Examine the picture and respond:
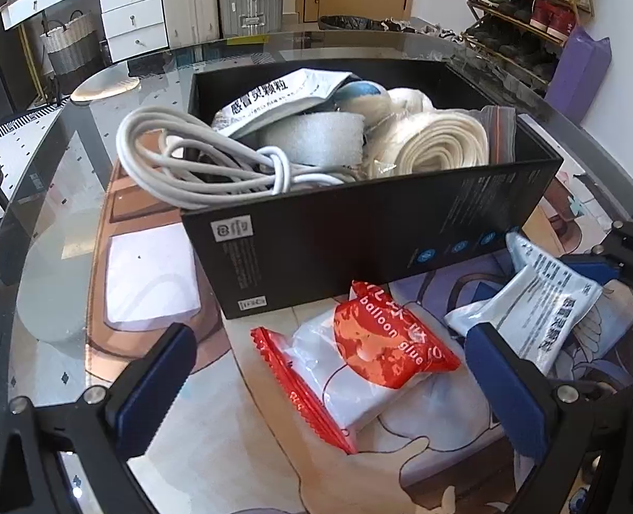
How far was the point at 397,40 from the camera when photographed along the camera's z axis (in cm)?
47.3

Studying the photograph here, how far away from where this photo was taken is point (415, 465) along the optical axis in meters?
0.113

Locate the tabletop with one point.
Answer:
[46, 177]

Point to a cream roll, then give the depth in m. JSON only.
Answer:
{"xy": [444, 143], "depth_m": 0.160}

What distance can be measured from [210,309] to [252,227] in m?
0.068

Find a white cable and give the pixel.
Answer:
[215, 169]

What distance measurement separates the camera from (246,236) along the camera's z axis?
0.109 m

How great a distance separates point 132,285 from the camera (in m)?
0.159

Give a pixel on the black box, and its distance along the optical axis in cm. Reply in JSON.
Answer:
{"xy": [370, 224], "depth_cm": 12.1}

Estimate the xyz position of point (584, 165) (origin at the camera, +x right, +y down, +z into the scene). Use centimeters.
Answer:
(30.4, -9.8, 26.0)

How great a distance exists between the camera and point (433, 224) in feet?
0.438

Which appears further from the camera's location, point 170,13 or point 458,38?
point 458,38

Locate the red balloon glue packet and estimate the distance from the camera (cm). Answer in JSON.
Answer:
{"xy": [360, 366], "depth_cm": 11.9}

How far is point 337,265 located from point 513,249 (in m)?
0.105

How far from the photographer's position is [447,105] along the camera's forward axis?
0.199m

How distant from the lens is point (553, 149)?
12.8cm

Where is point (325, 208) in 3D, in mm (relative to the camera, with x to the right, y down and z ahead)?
(3, -16, 108)

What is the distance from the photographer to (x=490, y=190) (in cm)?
12.6

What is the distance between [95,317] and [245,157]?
0.123 metres

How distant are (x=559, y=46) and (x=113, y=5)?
2174 mm

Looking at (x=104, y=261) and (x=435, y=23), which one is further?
(x=435, y=23)

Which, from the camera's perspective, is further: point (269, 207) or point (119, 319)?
point (119, 319)
